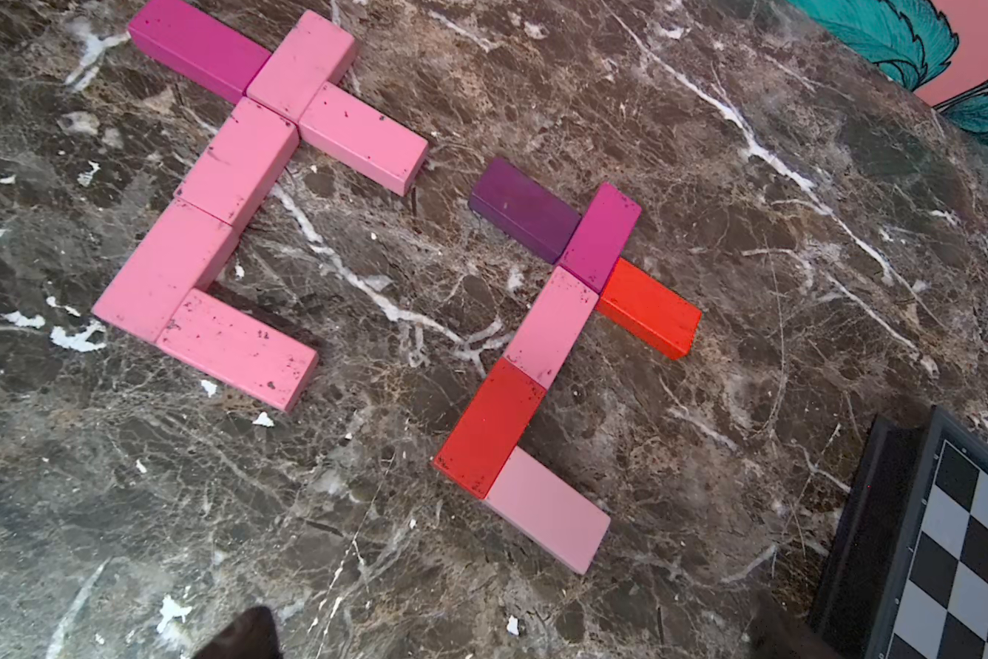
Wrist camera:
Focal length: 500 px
how far r the fingers from the black-and-white checkerboard plate at <973, 605> -> 32.0 cm.
